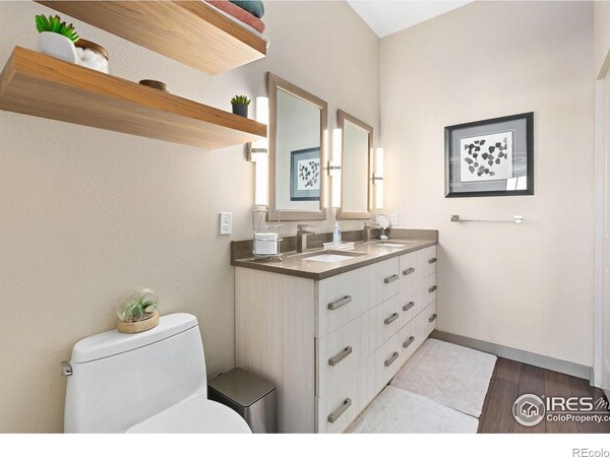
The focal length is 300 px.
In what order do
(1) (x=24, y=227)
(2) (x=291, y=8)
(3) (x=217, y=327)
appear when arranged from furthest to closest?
(2) (x=291, y=8) → (3) (x=217, y=327) → (1) (x=24, y=227)

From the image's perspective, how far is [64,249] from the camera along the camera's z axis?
1076mm

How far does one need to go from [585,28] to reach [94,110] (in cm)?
289

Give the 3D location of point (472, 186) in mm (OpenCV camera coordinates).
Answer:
(1362, -343, 2401)

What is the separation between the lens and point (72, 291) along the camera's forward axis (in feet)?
3.60

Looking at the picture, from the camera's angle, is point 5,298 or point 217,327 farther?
point 217,327

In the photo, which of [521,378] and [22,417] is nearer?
[22,417]

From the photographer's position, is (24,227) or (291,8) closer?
(24,227)

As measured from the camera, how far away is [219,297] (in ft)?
5.04

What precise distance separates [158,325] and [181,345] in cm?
12

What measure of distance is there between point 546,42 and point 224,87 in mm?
2297

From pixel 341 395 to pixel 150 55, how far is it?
1721mm

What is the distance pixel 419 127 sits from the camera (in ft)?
8.79

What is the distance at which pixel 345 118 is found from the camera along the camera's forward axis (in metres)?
2.44

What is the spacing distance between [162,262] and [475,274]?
231 cm

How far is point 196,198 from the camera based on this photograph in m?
1.44

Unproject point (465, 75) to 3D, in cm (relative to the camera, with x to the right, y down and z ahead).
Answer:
(133, -127, 245)

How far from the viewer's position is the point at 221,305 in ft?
5.07

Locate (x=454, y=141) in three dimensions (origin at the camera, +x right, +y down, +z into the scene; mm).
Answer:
(1265, -732, 2491)

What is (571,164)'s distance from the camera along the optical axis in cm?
200

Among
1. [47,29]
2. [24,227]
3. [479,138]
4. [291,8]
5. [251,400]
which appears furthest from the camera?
[479,138]

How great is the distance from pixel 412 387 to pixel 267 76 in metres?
2.11

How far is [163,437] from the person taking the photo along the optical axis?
0.95m
